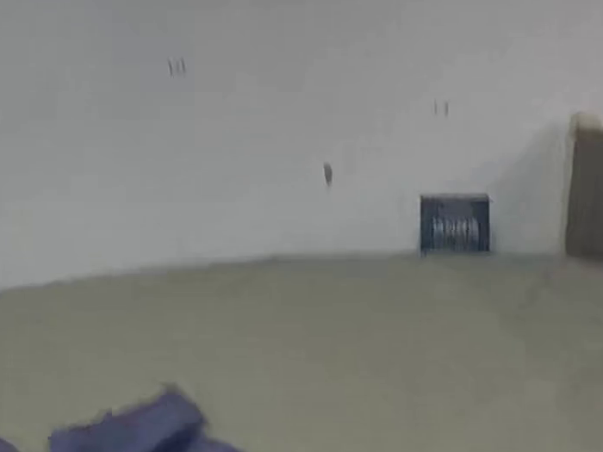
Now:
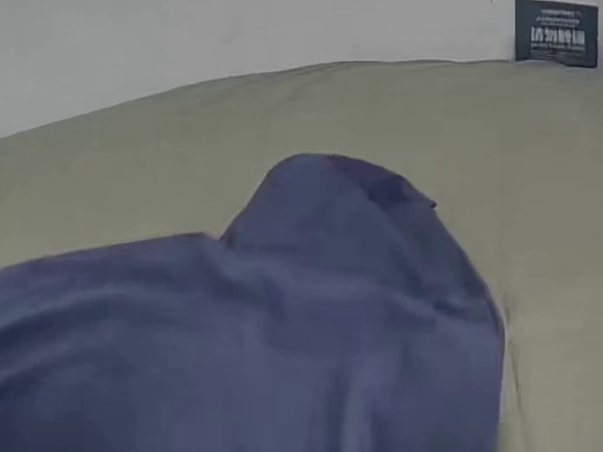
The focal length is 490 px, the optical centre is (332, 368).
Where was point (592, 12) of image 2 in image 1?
[484, 202]
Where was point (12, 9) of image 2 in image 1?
out of view
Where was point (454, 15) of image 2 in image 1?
[369, 212]
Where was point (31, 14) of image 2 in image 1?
[11, 177]
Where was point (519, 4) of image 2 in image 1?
[424, 201]
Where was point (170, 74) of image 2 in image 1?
[128, 252]
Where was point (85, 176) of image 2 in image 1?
[66, 338]
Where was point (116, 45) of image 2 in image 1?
[84, 219]
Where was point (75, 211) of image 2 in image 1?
[63, 367]
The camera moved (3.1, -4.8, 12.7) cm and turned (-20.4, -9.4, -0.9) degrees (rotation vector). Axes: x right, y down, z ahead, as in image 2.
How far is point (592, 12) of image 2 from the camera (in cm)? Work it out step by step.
In image 1: (484, 202)
Lens distortion: too large to triangulate
Estimated depth ≈ 72.0 cm
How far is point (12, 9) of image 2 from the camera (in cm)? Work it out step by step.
In image 1: out of view, so can't triangulate
Estimated depth ≈ 77.0 cm
